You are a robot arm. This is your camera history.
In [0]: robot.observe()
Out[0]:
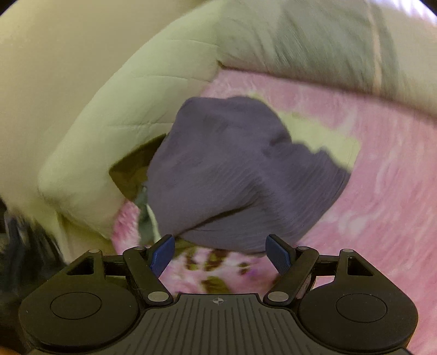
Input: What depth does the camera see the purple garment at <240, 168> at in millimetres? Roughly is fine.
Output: Around 346 millimetres.
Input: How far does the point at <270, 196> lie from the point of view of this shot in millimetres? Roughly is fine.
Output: 328 millimetres.
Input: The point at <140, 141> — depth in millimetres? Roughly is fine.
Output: 599 millimetres.
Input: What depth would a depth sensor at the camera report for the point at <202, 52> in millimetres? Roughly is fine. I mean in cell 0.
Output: Somewhere near 643 millimetres.
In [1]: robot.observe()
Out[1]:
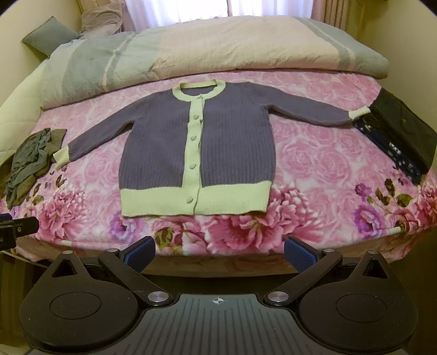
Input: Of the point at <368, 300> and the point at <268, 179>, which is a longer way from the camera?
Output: The more distant is the point at <268, 179>.
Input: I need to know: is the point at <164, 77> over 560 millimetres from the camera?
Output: yes
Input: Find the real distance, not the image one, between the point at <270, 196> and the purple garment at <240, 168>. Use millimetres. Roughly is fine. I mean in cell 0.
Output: Around 70 millimetres.
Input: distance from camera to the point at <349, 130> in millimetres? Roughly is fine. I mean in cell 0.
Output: That's 399 millimetres.
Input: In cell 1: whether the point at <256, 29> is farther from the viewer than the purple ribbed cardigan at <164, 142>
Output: yes
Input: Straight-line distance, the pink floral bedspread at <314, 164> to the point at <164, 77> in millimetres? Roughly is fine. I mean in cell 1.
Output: ~732 millimetres
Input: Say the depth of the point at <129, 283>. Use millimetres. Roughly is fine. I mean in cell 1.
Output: 62 millimetres or so.
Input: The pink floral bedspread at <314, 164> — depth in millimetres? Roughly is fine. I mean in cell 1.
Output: Around 511 millimetres.
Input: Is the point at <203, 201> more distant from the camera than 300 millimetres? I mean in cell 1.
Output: yes
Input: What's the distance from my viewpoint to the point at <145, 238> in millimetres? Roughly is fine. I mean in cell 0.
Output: It's roughly 484 millimetres from the lens.
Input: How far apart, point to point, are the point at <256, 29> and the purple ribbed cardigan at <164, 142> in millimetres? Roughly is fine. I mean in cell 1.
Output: Roughly 850 millimetres.
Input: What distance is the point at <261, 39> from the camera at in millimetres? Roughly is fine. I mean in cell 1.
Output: Close to 773 millimetres.
